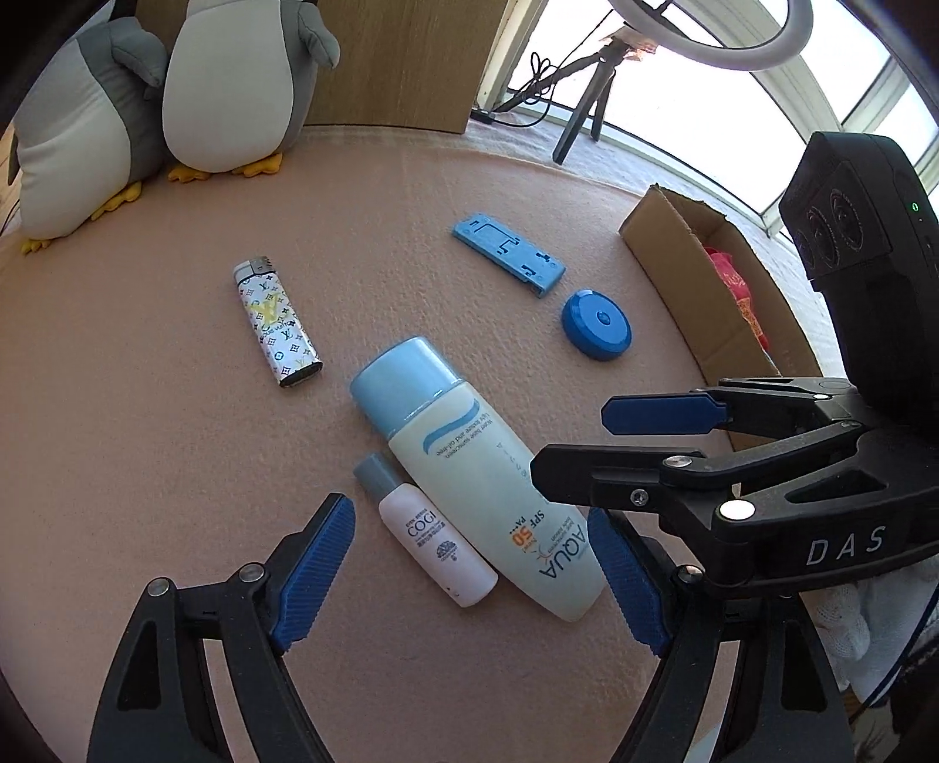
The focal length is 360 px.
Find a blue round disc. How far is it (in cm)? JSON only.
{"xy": [594, 324], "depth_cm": 21.1}
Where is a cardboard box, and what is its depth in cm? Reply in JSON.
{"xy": [669, 229], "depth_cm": 24.3}
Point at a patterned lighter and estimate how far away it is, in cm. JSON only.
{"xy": [285, 343], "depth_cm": 14.9}
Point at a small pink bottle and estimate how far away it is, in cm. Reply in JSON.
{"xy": [445, 554], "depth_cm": 12.8}
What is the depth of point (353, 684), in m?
0.108
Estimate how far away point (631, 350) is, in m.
0.232
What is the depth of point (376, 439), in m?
0.155
